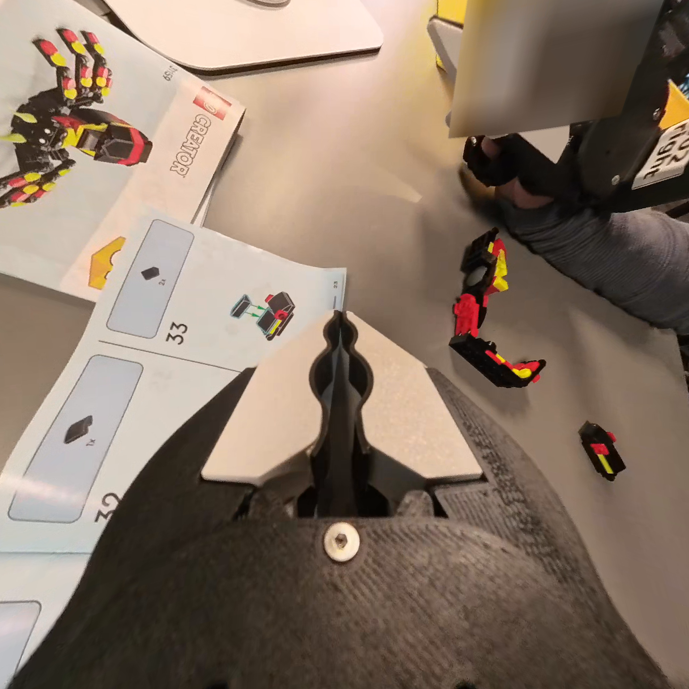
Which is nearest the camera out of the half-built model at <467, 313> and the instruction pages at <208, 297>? It's the instruction pages.
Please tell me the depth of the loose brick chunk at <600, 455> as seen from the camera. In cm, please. About 21.5 cm from the camera.
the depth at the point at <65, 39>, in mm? About 127 mm from the camera.
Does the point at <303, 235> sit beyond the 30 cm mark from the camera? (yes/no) No.
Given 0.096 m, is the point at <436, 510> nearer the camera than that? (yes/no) Yes.
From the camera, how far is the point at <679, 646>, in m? About 0.205 m.
